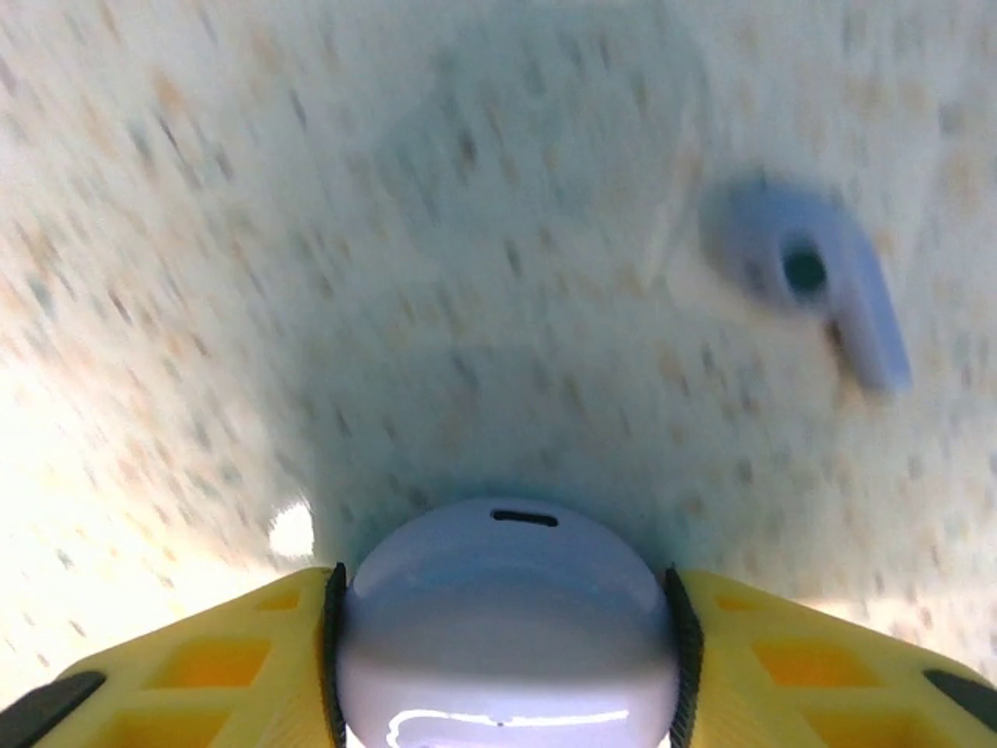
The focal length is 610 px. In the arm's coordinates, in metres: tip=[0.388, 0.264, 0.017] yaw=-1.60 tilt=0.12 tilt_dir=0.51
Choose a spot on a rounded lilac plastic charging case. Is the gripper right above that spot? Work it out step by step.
Rounded lilac plastic charging case: pixel (507, 600)
Spot straight below the gripper: (509, 606)
Gap right in the picture ≈ 0.001 m
Gap up in the picture ≈ 0.013 m
Picture right, in the arm's axes = (cos(yaw), sin(yaw)) = (cos(-1.60), sin(-1.60)) = (-0.029, -1.000)
Picture up, in the arm's axes = (-sin(yaw), cos(yaw)) = (1.000, -0.029)
Move = gap right * picture right + gap up * picture up = 0.001 * (-0.029, -1.000) + 0.013 * (1.000, -0.029) = (0.013, -0.001) m
Target = tip + move = (0.388, 0.264) + (0.013, -0.001) = (0.401, 0.263) m
Distance to move = sqrt(0.013^2 + (-0.001)^2) = 0.013 m
Lined up (within 0.02 m)? 0.013 < 0.02, so yes
